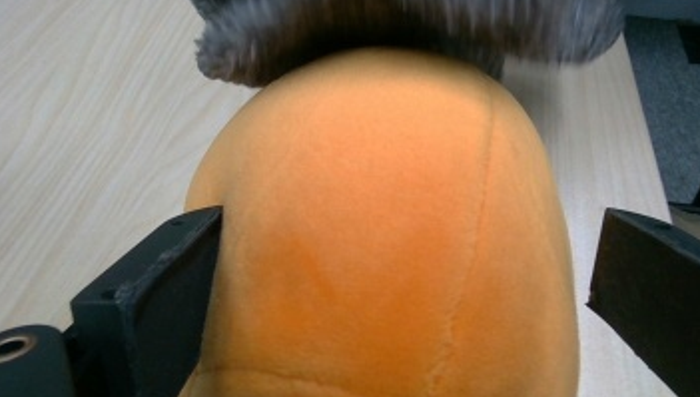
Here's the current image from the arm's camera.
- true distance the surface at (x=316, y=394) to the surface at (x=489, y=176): 4.5 centimeters
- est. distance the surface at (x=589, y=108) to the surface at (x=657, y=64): 120.9 centimeters
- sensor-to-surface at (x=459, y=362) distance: 6.5 centimeters
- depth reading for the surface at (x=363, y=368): 6.5 centimeters
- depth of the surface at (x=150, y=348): 6.3 centimeters
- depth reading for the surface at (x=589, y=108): 23.0 centimeters
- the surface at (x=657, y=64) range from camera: 114.7 centimeters
